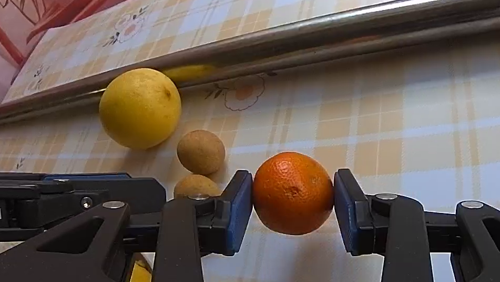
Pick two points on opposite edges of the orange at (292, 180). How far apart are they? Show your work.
Physical span ≈ 3.0 cm
Edge pixels: (292, 151), (292, 235)
Span in the image = 235 - 151 = 84 px
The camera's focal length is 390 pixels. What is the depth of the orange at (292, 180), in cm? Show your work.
Distance from the camera = focal length * physical span / span in the image = 390 * 3.0 / 84 = 13.9 cm
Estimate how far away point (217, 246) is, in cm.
9.5
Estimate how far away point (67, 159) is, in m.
0.320
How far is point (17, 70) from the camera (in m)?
0.670
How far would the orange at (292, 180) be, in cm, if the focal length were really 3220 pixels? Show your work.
Distance from the camera = focal length * physical span / span in the image = 3220 * 3.0 / 84 = 115.0 cm
